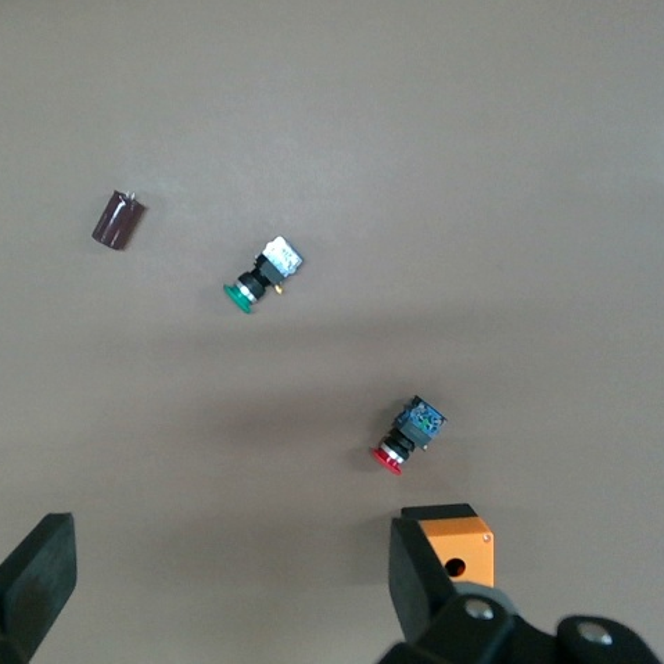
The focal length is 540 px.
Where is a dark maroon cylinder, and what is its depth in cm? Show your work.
Pixel: (122, 214)
Edges: (106, 244), (132, 195)
Size in the image = sqrt((132 - 106)^2 + (244 - 195)^2) = 55 px
Actual size: about 5.3 cm
Distance = focal length * actual size / size in the image = 540 * 5.3 / 55 = 52.0 cm
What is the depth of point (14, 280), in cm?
54.5
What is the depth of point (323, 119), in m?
0.519
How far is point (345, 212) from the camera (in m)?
0.533
